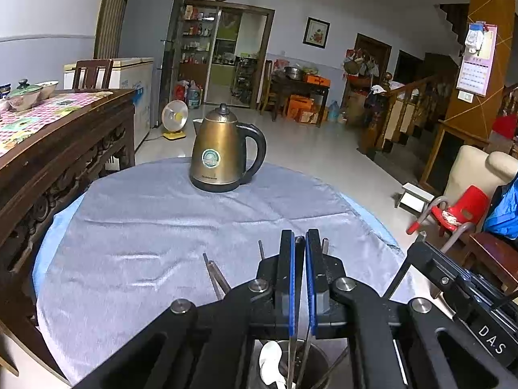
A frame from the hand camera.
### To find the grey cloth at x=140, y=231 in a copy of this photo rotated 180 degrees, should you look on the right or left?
right

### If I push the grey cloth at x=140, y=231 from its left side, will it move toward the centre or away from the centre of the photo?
toward the centre

